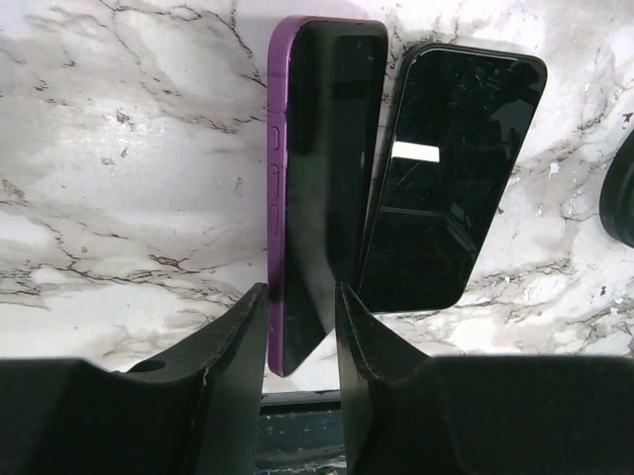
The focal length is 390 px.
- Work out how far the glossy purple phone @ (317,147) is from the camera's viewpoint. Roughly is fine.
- about 150 mm
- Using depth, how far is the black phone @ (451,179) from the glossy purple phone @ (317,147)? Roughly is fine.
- about 81 mm
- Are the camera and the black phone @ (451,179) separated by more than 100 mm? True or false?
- true
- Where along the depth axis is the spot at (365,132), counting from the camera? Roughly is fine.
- about 167 mm
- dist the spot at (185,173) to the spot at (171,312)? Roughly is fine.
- about 79 mm
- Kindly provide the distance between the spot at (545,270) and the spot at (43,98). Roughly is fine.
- about 291 mm
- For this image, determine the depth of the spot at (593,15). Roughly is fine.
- about 178 mm
